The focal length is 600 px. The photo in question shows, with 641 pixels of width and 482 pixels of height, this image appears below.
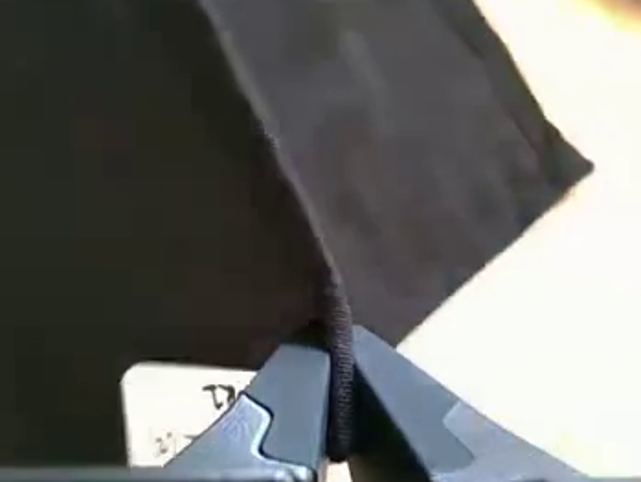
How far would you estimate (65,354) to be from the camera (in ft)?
0.551

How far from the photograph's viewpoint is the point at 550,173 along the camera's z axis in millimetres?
244

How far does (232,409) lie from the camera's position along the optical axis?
7.0cm

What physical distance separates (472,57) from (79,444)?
0.641 feet

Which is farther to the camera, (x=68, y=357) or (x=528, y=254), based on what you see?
(x=528, y=254)

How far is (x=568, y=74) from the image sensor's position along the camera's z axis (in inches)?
9.99

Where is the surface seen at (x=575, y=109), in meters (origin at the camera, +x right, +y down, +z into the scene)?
(0.104, -0.054, 0.253)

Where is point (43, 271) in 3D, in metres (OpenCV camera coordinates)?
(-0.081, 0.009, 0.168)

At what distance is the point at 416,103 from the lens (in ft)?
0.737

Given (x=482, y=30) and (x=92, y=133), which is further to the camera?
(x=482, y=30)

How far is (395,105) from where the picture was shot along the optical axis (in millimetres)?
221

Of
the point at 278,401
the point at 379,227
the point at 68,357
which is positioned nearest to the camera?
the point at 278,401

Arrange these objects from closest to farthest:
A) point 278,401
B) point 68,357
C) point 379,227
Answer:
point 278,401 < point 68,357 < point 379,227

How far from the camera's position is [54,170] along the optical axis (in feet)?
0.552

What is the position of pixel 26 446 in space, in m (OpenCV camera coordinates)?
(-0.085, 0.059, 0.165)

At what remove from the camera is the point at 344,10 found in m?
0.220

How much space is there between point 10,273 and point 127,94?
6.2 cm

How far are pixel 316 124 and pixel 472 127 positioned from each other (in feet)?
0.209

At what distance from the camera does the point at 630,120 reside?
0.858ft

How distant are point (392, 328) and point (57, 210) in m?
0.117

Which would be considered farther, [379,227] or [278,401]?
[379,227]

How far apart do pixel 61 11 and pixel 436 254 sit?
0.483 feet

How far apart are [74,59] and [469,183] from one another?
0.473ft
